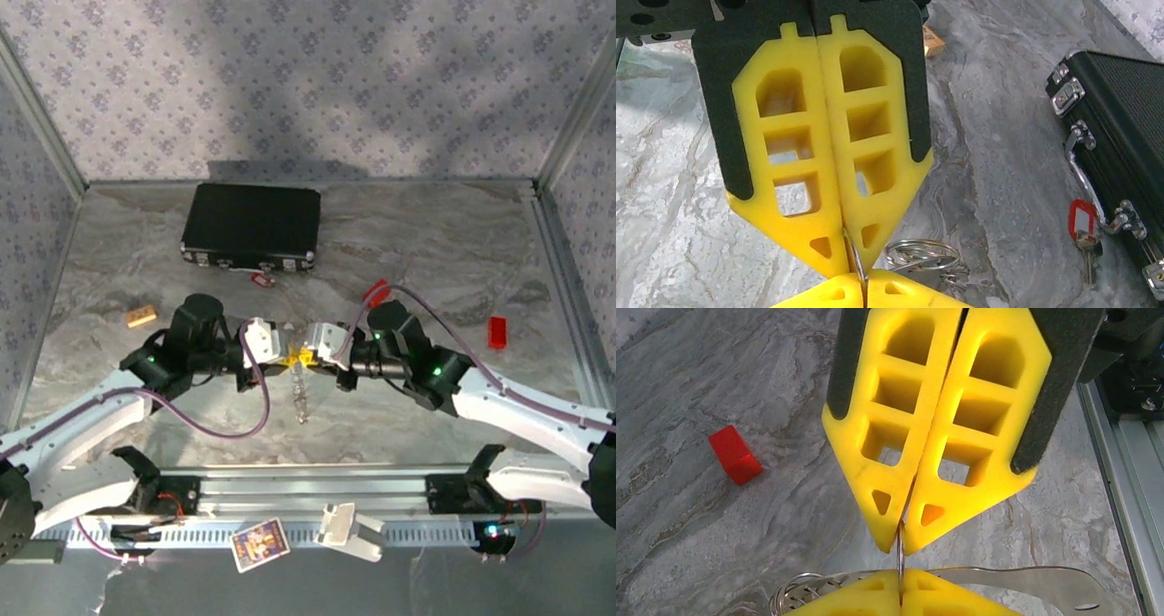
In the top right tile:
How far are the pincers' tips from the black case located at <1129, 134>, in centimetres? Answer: Approximately 35.8 cm.
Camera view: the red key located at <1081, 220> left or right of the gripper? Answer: Right.
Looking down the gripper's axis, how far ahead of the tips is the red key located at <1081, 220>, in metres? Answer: Approximately 0.224 m.
